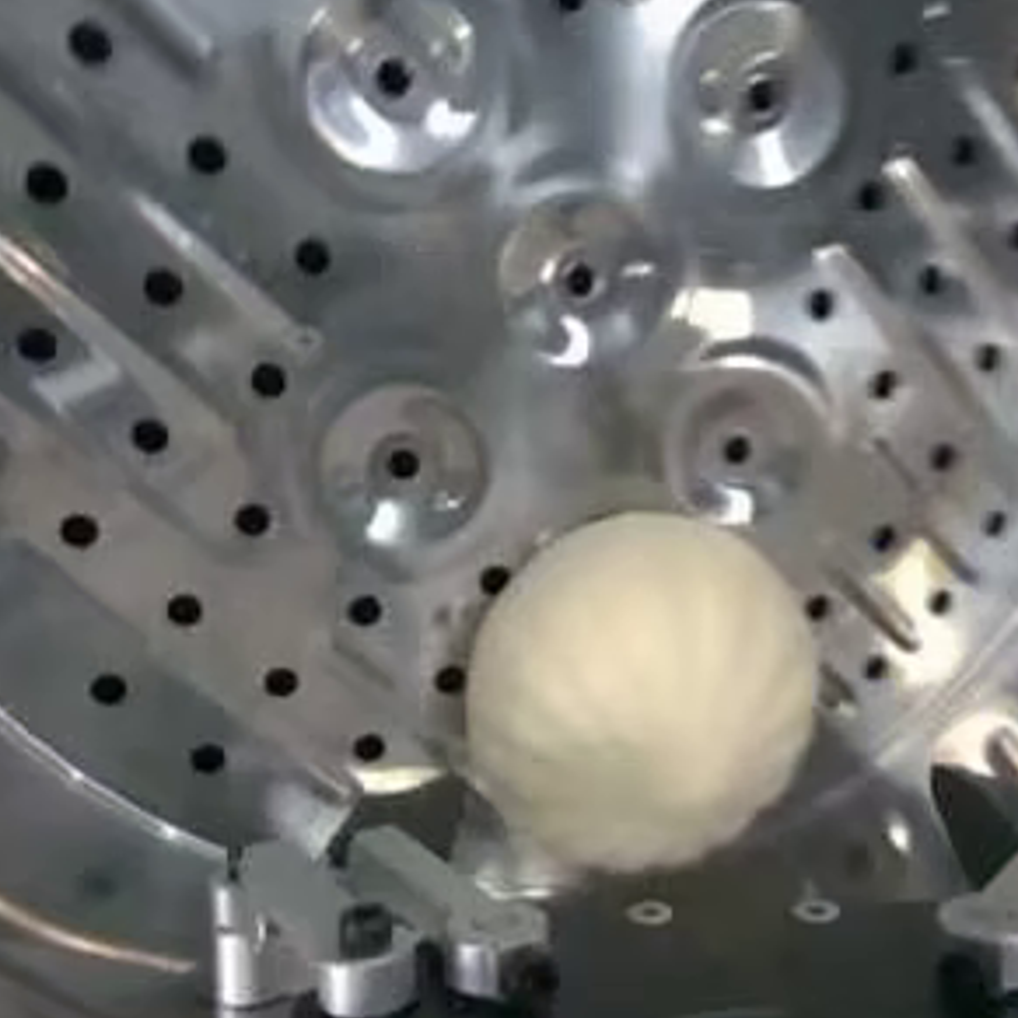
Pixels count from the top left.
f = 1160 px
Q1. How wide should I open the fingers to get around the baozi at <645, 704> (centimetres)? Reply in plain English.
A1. Somewhere near 7.7 centimeters.

